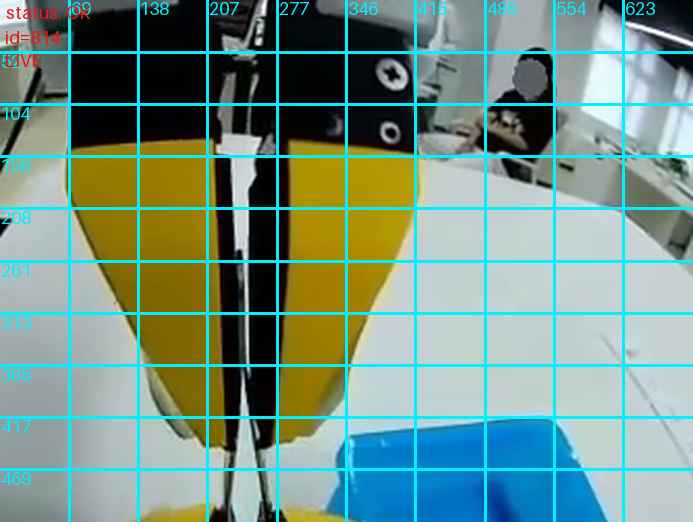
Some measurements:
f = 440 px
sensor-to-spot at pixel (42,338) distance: 21.9 centimeters.
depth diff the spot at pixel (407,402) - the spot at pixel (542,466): 6.7 centimeters.
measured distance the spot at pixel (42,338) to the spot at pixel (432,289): 30.6 centimeters.
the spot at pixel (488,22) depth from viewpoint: 401.8 centimeters.
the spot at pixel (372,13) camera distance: 6.4 centimeters.
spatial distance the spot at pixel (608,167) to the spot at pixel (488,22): 229.5 centimeters.
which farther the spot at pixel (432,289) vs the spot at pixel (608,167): The spot at pixel (608,167).
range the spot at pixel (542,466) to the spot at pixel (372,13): 21.2 centimeters.
